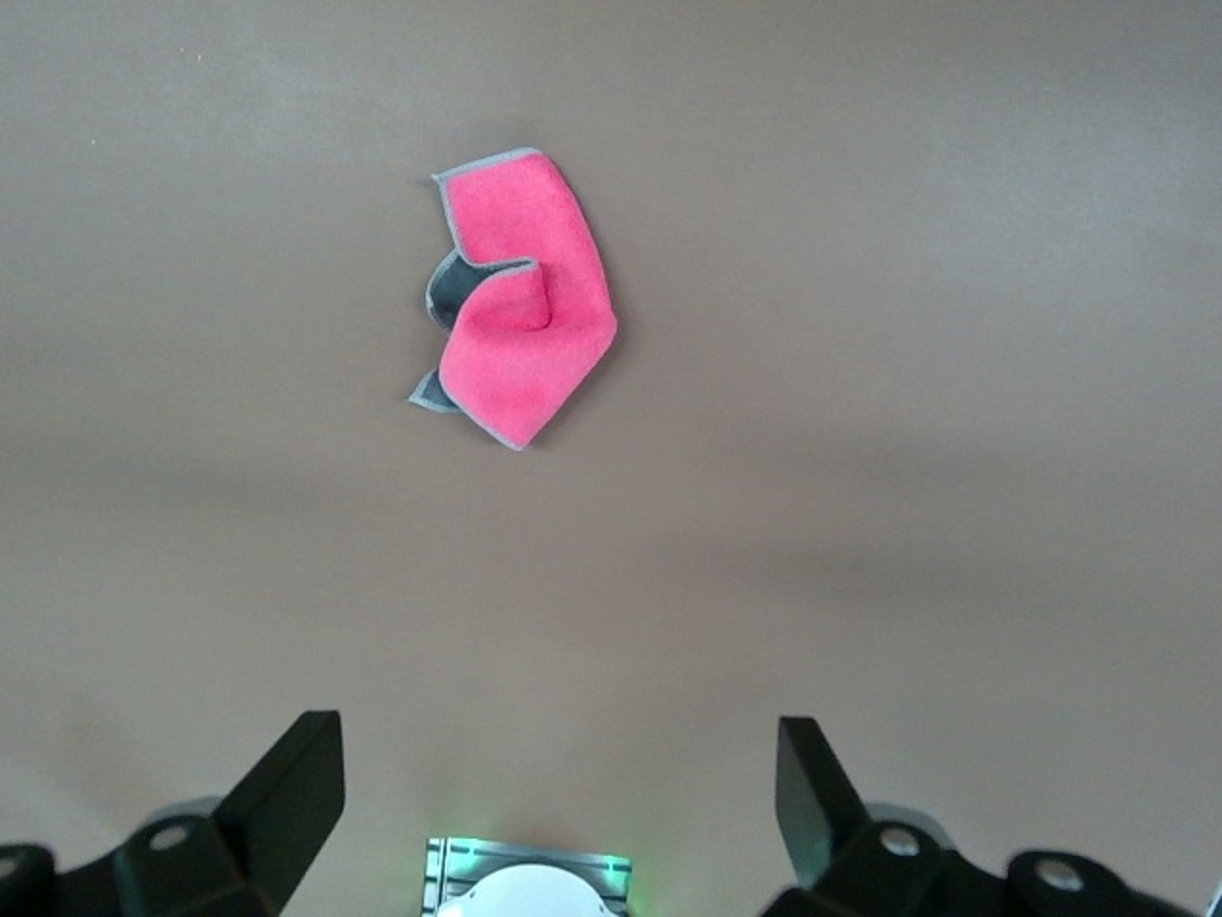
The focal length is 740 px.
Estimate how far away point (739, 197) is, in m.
0.533
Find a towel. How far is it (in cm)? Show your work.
Pixel: (520, 308)
Edge pixels: (505, 447), (536, 152)
Size in the image = √((536 - 505)² + (447 - 152)²) = 297 px
Actual size ≈ 21.4 cm
Distance = focal length × actual size / size in the image = 740 × 21.4 / 297 = 53.3 cm
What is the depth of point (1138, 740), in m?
0.667
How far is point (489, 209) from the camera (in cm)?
53.1
